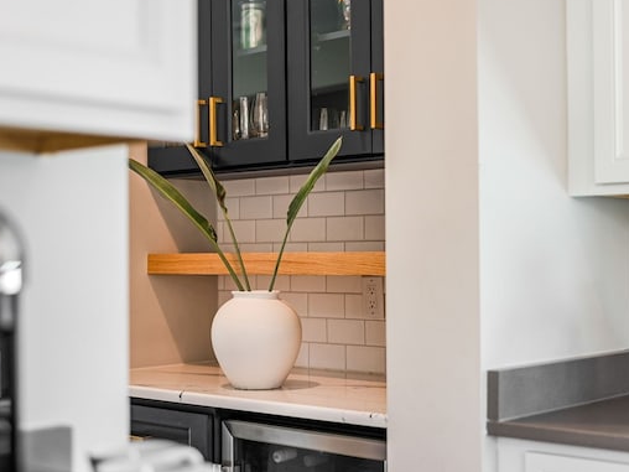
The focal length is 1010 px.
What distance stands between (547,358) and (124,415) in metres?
1.40

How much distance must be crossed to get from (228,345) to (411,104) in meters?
0.88

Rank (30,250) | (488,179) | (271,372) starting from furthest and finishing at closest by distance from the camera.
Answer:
(271,372) > (488,179) > (30,250)

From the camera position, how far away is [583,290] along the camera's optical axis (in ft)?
8.61

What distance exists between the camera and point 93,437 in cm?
132

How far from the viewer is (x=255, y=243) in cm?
352

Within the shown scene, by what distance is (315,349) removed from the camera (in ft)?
11.0

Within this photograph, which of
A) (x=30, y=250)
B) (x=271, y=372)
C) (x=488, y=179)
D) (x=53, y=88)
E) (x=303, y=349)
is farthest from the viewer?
(x=303, y=349)

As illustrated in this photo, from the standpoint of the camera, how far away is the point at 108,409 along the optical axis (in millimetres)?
1345

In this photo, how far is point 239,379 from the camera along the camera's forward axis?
282cm

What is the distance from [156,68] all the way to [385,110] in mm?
1374

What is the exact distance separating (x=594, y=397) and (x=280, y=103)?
48.3 inches

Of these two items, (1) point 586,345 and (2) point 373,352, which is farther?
(2) point 373,352

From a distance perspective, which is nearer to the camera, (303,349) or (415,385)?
(415,385)

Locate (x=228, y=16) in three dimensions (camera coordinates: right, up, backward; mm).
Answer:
(-270, 689, -3173)

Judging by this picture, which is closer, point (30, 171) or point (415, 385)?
point (30, 171)

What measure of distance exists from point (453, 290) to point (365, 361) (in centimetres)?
96

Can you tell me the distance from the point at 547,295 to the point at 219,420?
3.09 feet

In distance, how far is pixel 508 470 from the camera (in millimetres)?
2273

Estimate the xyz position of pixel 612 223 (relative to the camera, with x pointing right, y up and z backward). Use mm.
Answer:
(806, 34, -2725)

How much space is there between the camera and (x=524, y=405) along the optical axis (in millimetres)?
2345

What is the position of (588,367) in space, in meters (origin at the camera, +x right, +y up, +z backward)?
(0.71, -0.34, -2.60)

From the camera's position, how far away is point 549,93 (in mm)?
2527
